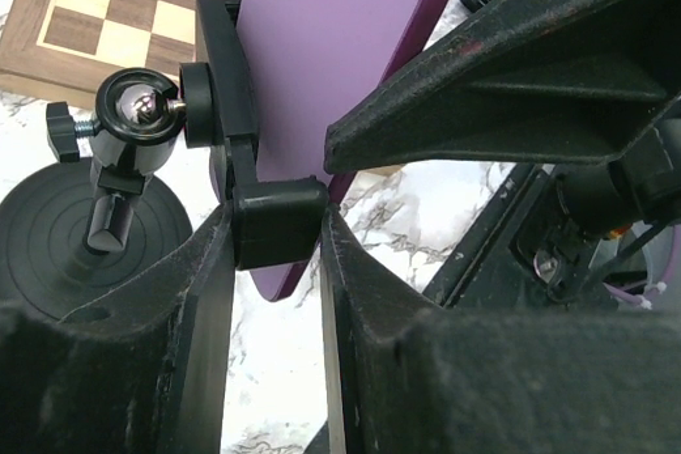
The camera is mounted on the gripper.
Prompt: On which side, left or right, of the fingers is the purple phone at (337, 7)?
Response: right

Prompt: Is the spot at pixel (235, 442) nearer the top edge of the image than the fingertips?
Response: no

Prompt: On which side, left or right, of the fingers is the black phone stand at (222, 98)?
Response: left

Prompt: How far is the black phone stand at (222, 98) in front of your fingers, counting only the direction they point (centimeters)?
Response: 2.6 cm

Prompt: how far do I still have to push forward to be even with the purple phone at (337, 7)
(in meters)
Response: 0.025 m

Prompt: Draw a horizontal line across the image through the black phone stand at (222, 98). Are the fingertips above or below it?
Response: below

